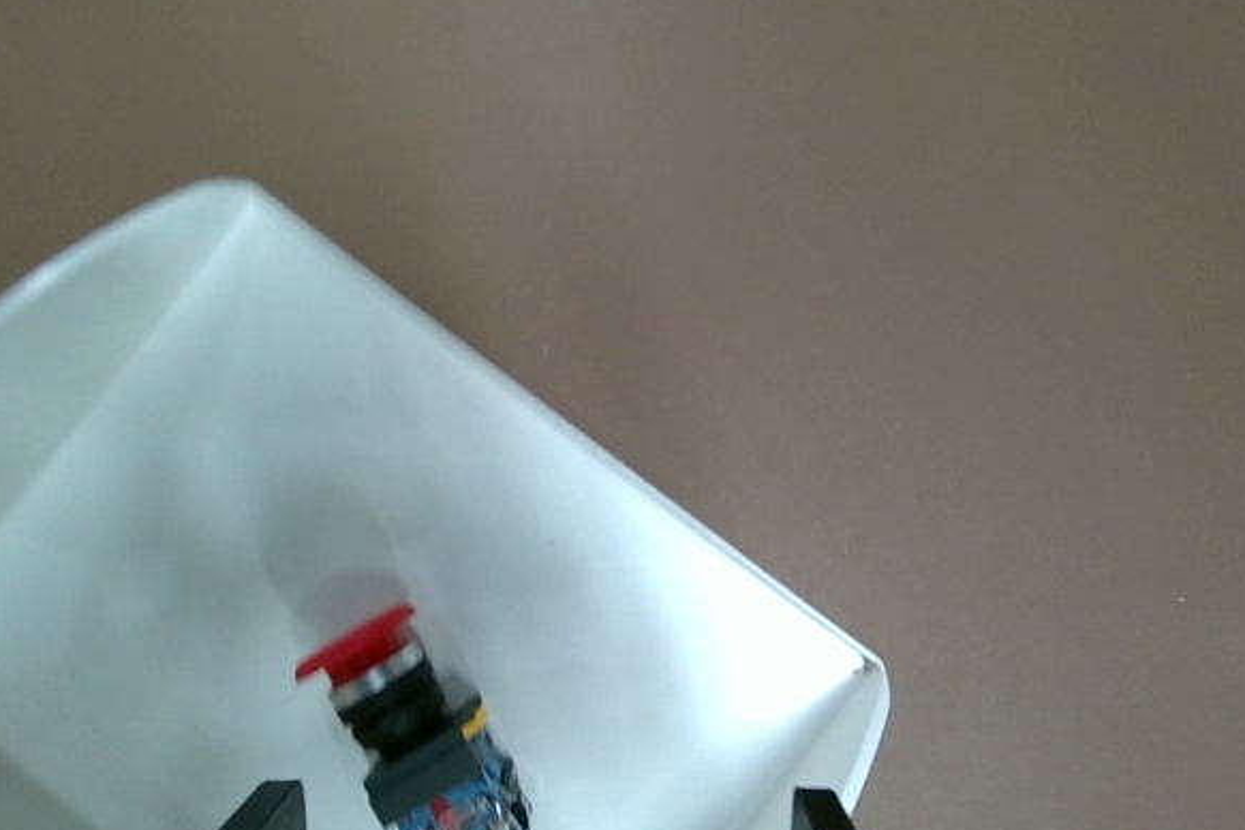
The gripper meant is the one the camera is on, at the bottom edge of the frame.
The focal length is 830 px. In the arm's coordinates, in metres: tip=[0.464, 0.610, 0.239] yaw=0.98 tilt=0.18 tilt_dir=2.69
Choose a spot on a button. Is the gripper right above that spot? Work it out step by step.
Button: at (403, 741)
Spot straight below the gripper: (582, 711)
Offset right in the image ≈ -0.050 m
Offset up in the image ≈ -0.002 m
Image right, in the arm's axes = (cos(yaw), sin(yaw)) = (cos(0.98), sin(0.98)) = (0.557, 0.830)
Image up, in the arm's axes = (-sin(yaw), cos(yaw)) = (-0.830, 0.557)
Move = offset right * image right + offset up * image up = -0.050 * (0.557, 0.830) + (-0.002) * (-0.830, 0.557) = (-0.026, -0.043) m
Target = tip + move = (0.464, 0.610) + (-0.026, -0.043) = (0.438, 0.567) m
Distance to move = sqrt((-0.026)^2 + (-0.043)^2) = 0.050 m
Lined up (within 0.02 m)? 0.050 >= 0.02, so no
